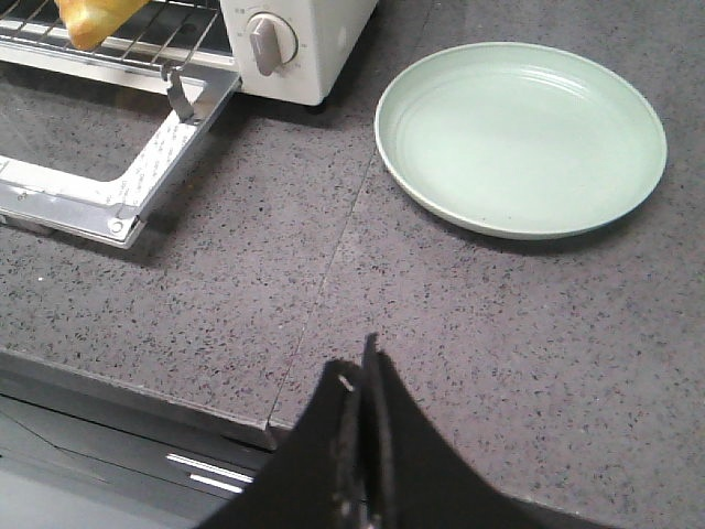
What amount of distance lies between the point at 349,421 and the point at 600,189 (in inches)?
13.24

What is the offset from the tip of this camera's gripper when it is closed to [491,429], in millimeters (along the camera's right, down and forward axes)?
(71, 60, 167)

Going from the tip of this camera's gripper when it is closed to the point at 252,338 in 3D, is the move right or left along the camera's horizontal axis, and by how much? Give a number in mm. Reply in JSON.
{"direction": "left", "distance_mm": 60}

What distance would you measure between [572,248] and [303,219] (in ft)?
0.582

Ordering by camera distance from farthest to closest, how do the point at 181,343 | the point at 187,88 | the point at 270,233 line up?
1. the point at 187,88
2. the point at 270,233
3. the point at 181,343

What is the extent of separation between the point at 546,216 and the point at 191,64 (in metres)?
0.283

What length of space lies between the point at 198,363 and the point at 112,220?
10.2 cm

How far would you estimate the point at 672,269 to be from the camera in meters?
0.338

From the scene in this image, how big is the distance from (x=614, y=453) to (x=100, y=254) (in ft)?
1.069

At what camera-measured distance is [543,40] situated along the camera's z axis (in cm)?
48.8

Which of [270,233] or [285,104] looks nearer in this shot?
[270,233]

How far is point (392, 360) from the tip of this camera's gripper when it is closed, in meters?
0.196

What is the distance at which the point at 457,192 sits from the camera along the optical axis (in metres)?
0.376

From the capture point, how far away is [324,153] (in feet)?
1.350

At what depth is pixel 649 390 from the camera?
292 mm

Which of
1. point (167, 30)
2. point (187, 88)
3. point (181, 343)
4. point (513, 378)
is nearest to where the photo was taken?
point (513, 378)

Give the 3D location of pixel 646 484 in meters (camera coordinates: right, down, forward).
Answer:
(0.144, 0.112, 0.264)

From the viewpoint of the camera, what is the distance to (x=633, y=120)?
0.390 metres

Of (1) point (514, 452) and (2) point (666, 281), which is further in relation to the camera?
(2) point (666, 281)

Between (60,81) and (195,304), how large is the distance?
0.914ft

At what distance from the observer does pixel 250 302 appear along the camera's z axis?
0.335 metres

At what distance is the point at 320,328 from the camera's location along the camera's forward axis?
0.323m

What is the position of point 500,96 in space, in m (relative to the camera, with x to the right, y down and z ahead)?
(0.121, -0.124, 0.434)

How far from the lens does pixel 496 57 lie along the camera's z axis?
441 millimetres

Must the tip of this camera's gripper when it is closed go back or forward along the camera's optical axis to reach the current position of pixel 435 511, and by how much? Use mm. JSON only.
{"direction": "back", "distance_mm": 54}

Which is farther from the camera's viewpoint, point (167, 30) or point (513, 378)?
point (167, 30)

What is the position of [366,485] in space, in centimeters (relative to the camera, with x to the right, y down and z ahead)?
(0.3, 4.4, 10.3)
